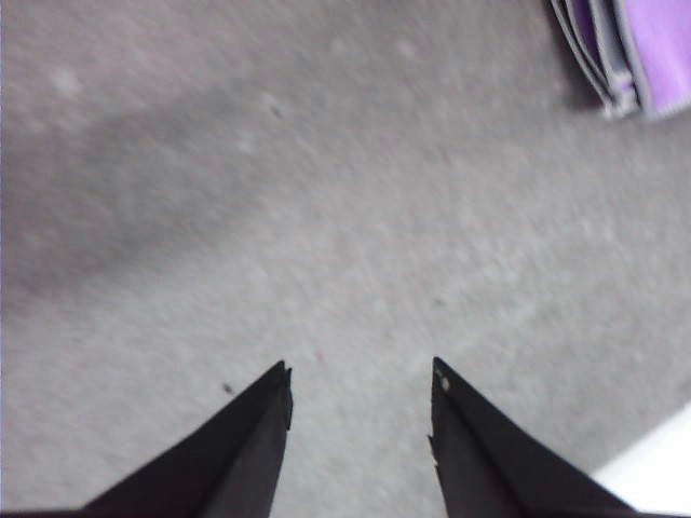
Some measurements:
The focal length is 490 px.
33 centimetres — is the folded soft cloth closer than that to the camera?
Yes
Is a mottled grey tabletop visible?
Yes
